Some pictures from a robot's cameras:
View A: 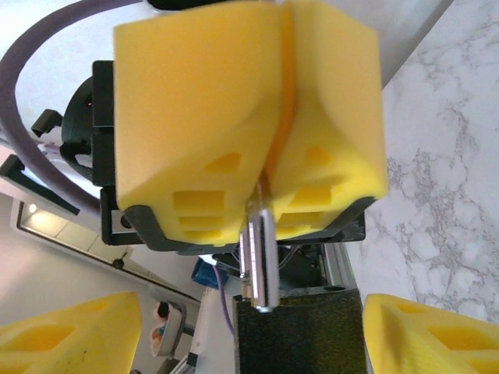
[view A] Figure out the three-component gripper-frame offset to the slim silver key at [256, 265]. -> 0.1 cm to the right, then 3.6 cm up, then 2.5 cm back
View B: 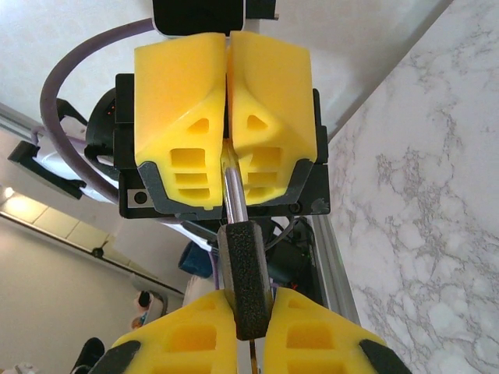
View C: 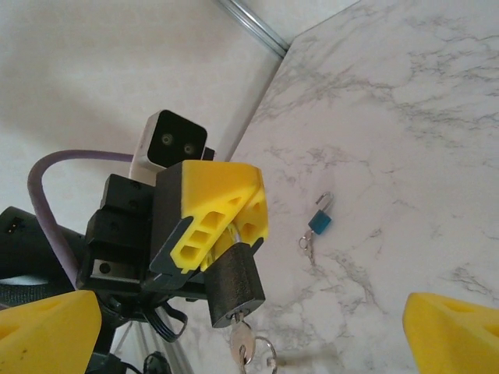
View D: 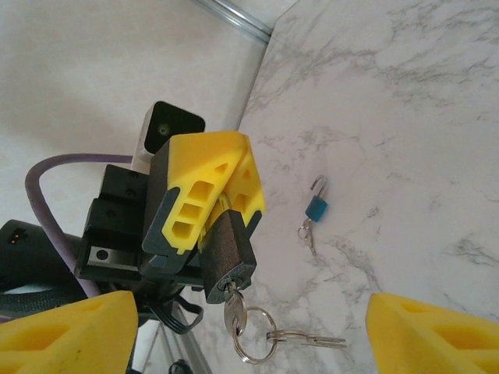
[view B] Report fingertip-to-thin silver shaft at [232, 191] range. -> 3.7 cm
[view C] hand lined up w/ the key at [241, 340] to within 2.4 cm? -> nope
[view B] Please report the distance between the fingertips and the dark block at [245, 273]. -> 2.4 cm
